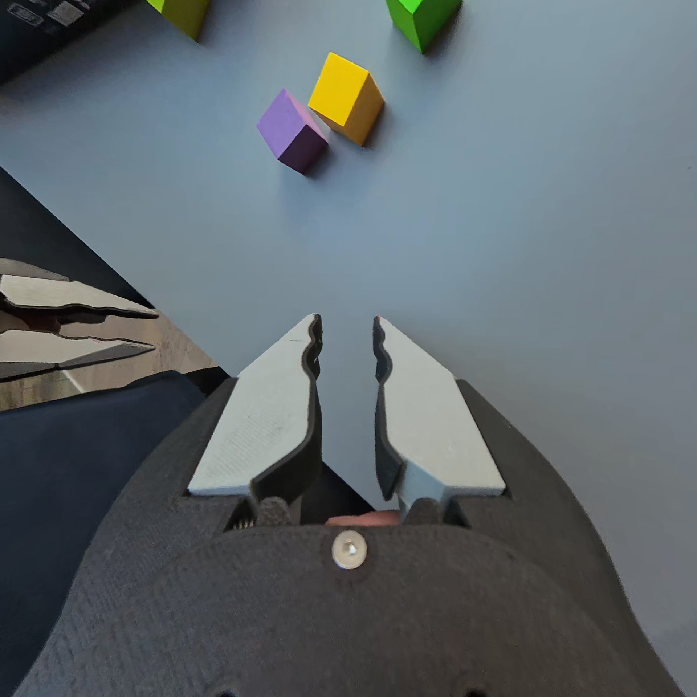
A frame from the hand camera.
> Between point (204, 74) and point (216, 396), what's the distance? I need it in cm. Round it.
25 centimeters.
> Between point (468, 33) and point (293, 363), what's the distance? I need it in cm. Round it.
18 centimeters.
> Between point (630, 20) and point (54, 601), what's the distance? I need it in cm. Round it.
38 centimeters.
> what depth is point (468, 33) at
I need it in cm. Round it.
14 centimeters.
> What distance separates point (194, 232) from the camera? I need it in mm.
240 millimeters.
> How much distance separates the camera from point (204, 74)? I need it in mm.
207 millimeters.
